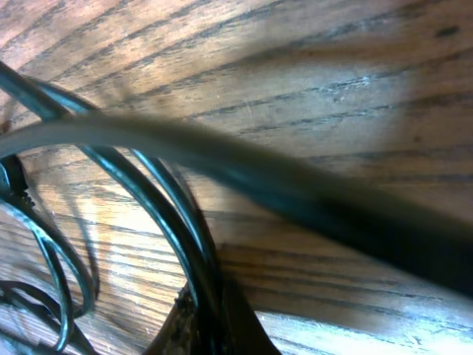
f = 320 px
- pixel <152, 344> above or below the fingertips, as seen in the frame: below
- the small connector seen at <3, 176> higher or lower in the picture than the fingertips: higher
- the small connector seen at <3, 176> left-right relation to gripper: left
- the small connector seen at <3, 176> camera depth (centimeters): 12.0
